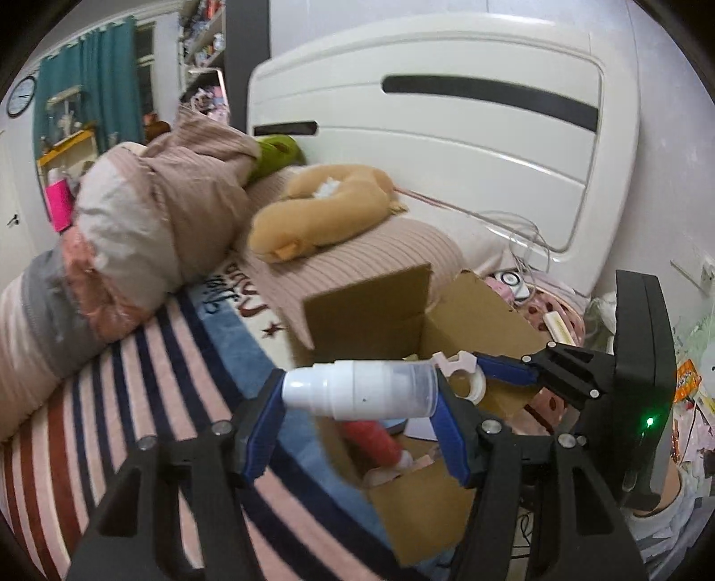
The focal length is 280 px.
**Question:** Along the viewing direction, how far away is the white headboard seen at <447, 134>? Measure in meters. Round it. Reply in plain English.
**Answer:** The white headboard seen at <447, 134> is at a depth of 0.51 meters.

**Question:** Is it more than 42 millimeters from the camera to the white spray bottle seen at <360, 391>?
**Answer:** yes

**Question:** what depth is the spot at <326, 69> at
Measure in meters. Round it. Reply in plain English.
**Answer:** Seen from the camera, the spot at <326, 69> lies at a depth of 0.65 meters.

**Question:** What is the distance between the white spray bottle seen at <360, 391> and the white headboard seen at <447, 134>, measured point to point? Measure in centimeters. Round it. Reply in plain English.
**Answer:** The distance of the white spray bottle seen at <360, 391> from the white headboard seen at <447, 134> is about 62 centimeters.

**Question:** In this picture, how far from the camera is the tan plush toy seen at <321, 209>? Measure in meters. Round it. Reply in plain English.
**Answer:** The tan plush toy seen at <321, 209> lies at roughly 0.47 meters from the camera.

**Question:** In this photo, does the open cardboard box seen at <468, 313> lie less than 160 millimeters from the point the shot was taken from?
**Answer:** no

